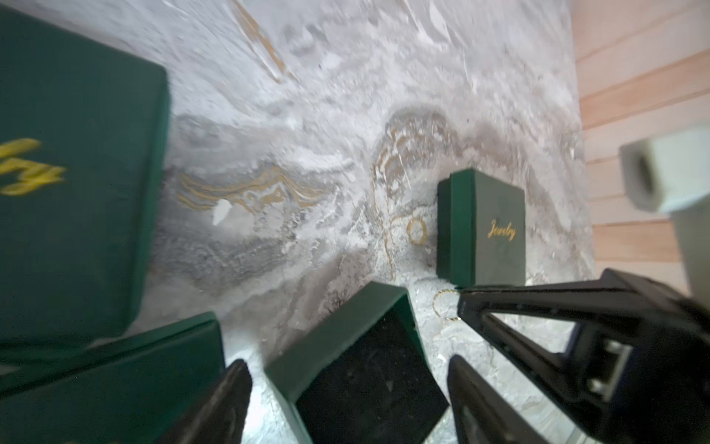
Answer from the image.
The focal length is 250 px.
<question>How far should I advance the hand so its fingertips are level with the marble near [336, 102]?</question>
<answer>About 11.9 cm.</answer>
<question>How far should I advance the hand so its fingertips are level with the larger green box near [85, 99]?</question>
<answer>About 1.9 cm.</answer>
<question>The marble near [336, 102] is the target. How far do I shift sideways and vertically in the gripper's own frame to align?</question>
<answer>It's 0.8 cm to the left and 8.2 cm up.</answer>
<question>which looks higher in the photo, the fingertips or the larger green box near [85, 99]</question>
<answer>In the photo, the larger green box near [85, 99] appears higher than the fingertips.</answer>
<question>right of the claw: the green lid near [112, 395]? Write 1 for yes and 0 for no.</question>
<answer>0</answer>
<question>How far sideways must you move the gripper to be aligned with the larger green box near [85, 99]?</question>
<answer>Should be 7.7 cm to the left.</answer>
